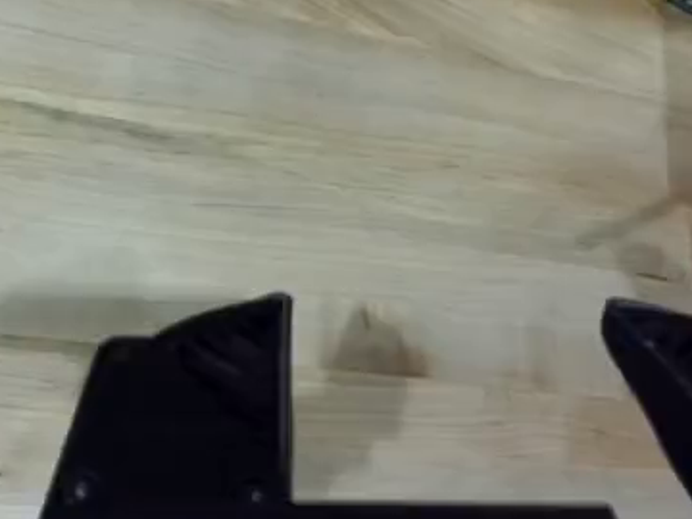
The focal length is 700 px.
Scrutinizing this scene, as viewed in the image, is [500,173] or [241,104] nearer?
[241,104]

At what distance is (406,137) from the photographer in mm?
487

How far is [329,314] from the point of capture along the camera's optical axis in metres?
0.450

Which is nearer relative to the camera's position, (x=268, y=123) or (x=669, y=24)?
(x=268, y=123)

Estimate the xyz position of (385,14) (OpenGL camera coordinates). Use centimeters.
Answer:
(2.7, 17.3, -49.7)

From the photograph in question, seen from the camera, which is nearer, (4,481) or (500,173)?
(4,481)

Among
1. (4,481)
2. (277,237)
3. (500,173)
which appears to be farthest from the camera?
(500,173)

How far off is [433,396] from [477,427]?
0.037 metres

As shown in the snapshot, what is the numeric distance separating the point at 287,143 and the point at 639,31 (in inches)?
12.07

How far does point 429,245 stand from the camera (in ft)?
1.576

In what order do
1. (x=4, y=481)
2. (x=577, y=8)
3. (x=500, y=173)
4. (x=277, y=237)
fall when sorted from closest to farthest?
(x=4, y=481) < (x=277, y=237) < (x=500, y=173) < (x=577, y=8)

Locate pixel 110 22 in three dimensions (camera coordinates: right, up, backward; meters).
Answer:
(-0.149, 0.150, -0.432)

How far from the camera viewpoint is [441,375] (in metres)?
0.468

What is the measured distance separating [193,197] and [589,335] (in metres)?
0.292

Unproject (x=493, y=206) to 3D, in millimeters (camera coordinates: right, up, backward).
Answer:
(102, 37, -500)

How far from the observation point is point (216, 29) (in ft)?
1.491

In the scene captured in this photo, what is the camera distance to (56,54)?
418 millimetres

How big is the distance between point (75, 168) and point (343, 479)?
25.2 centimetres

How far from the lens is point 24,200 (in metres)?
0.399

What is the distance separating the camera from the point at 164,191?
427 mm

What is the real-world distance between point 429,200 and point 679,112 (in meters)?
0.231

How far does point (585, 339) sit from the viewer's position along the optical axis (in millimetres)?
508

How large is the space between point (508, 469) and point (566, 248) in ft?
0.526
